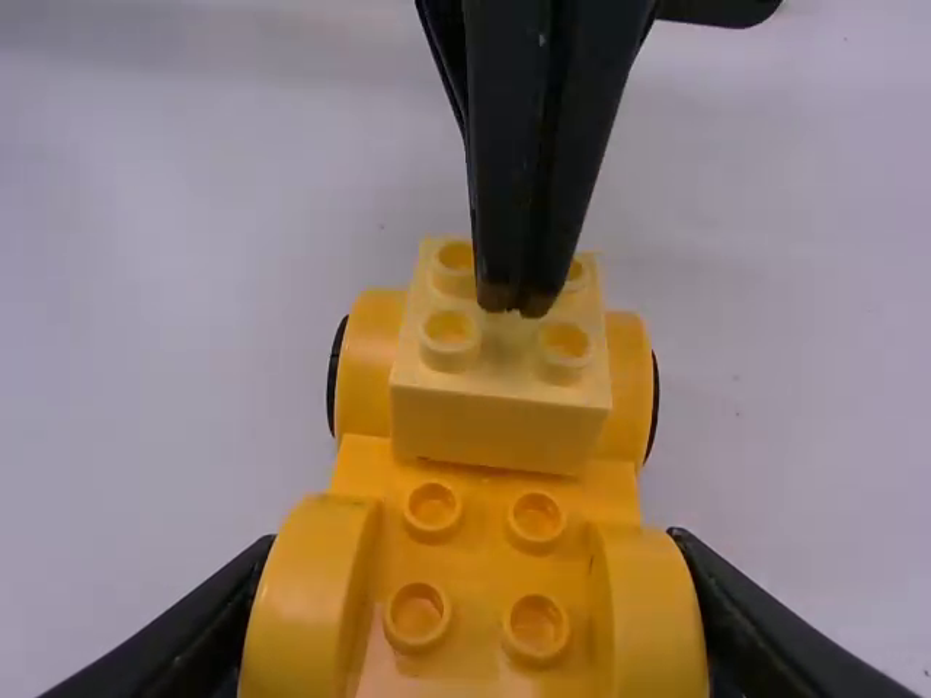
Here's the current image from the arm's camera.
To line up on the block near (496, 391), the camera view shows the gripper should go up.
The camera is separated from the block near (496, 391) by 3 in.
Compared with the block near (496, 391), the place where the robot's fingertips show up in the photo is lower.
